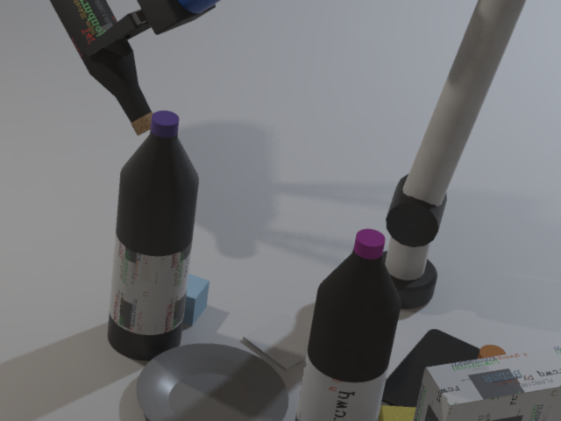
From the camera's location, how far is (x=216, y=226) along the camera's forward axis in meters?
2.20

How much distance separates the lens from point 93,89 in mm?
2433

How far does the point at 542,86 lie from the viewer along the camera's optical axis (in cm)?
259.7

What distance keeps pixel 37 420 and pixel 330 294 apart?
1.262 ft

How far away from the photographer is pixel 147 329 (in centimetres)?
194.3

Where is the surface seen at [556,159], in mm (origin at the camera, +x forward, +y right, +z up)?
(2433, 398, 74)

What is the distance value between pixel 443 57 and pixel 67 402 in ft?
3.26

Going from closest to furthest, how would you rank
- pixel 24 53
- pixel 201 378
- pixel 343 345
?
1. pixel 343 345
2. pixel 201 378
3. pixel 24 53

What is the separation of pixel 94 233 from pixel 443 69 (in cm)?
70.7

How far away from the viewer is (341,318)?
170.6 centimetres

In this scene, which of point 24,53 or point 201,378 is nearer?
point 201,378

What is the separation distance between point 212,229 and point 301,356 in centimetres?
26.8

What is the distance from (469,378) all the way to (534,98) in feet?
3.07

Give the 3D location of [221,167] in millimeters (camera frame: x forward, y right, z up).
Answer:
(2312, -81, 58)

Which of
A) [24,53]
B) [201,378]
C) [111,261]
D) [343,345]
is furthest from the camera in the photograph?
[24,53]

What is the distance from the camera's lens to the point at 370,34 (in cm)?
266.2

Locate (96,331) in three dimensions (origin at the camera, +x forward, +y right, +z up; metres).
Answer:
(2.003, -0.218, -0.144)

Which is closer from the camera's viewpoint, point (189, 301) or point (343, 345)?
point (343, 345)

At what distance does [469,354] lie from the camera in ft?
6.69

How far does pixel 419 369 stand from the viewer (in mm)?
2006

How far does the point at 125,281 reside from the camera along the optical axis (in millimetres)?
1914

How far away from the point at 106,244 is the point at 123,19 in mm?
333
